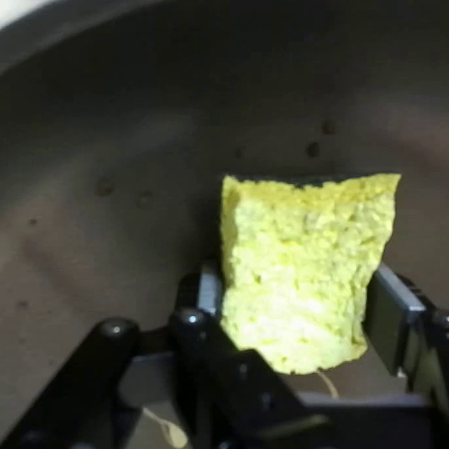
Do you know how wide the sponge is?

4.5 cm.

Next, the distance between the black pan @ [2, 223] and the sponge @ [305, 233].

9.4 cm.

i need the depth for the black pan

15.2 cm.

